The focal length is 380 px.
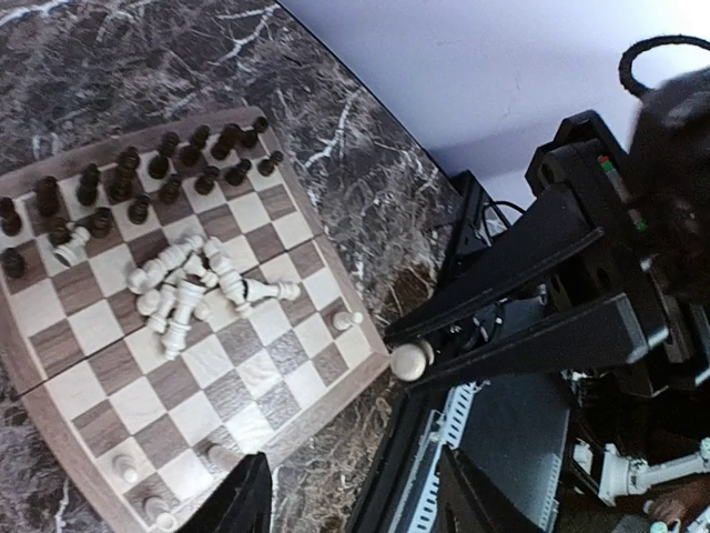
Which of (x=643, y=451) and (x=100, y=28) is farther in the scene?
(x=643, y=451)

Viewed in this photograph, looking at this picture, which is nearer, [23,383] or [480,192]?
[23,383]

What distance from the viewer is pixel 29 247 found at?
0.632ft

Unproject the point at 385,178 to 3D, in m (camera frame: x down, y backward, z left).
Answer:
(-0.115, -0.479, -0.051)

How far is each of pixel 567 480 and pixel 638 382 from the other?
0.745m

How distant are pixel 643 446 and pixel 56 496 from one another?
3.570 ft

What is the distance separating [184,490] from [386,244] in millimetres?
332

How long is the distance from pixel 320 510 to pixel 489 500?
299 millimetres

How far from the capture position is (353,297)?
0.358 meters

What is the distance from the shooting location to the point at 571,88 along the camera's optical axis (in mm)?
453

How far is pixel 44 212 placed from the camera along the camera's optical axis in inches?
7.88

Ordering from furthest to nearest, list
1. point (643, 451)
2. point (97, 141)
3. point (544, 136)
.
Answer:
point (643, 451), point (544, 136), point (97, 141)

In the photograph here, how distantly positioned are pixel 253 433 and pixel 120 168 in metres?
0.209

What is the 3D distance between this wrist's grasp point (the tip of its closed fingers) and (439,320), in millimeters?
55

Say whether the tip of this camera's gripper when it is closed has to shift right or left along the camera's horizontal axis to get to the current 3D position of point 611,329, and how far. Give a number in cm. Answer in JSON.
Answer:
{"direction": "right", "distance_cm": 7.5}

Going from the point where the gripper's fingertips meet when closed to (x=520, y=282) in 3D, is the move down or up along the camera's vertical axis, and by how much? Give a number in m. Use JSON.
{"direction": "up", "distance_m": 0.050}

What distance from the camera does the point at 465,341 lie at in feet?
1.600

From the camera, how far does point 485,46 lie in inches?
18.07

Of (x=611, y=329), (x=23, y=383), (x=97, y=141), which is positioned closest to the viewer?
(x=611, y=329)

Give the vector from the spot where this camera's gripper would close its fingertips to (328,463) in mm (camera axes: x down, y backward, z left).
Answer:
(126, -229, 18)

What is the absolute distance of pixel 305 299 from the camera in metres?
0.325

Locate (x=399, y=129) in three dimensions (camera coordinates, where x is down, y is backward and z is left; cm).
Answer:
(-20.4, -53.4, -8.0)

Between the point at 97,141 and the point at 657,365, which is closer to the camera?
the point at 657,365

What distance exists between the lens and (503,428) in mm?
502

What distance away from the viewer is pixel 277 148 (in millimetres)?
349

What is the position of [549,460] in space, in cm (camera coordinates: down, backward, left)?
(35.8, -57.9, -38.1)

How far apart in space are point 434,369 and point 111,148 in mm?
274
